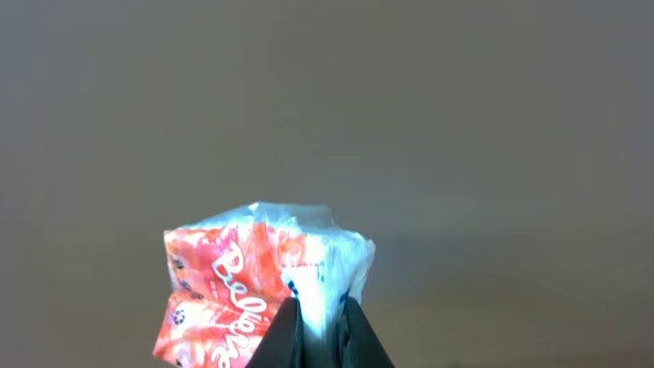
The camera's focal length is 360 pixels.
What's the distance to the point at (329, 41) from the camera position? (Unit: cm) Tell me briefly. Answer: The point at (329, 41) lies at roughly 20.1 centimeters from the camera.
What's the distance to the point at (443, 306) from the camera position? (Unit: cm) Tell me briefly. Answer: The point at (443, 306) lies at roughly 31.0 centimeters from the camera.
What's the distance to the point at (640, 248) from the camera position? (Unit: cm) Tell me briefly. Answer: The point at (640, 248) lies at roughly 27.4 centimeters from the camera.
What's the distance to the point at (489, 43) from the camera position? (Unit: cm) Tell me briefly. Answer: The point at (489, 43) lies at roughly 19.8 centimeters from the camera.
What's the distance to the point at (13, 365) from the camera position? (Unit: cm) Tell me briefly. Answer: The point at (13, 365) lies at roughly 36.9 centimeters from the camera.
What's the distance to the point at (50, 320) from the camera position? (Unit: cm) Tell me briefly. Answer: The point at (50, 320) lies at roughly 32.9 centimeters from the camera.
